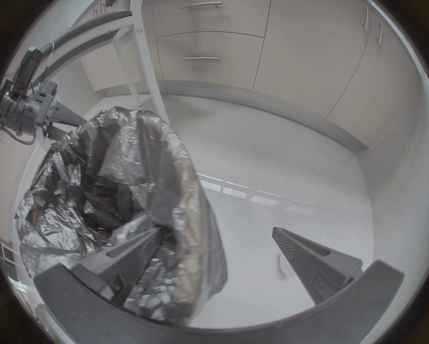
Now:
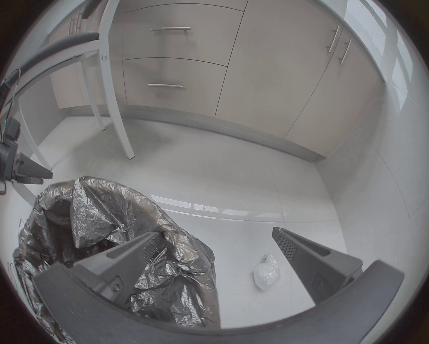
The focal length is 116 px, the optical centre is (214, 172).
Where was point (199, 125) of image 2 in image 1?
[236, 100]
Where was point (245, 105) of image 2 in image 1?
[285, 78]
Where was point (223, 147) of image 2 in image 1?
[261, 122]
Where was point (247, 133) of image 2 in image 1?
[287, 110]
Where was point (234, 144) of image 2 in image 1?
[273, 121]
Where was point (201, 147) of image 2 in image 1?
[238, 121]
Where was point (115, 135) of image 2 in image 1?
[151, 109]
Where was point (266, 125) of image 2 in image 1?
[307, 102]
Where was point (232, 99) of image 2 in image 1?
[271, 71]
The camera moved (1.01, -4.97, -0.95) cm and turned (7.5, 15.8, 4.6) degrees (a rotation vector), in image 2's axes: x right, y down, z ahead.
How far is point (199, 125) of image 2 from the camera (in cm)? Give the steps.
In image 1: (236, 100)
Lens distortion: too large to triangulate
Estimated depth: about 60.5 cm
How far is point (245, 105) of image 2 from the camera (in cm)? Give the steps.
In image 1: (285, 78)
Lens distortion: too large to triangulate
Estimated depth: about 44.9 cm
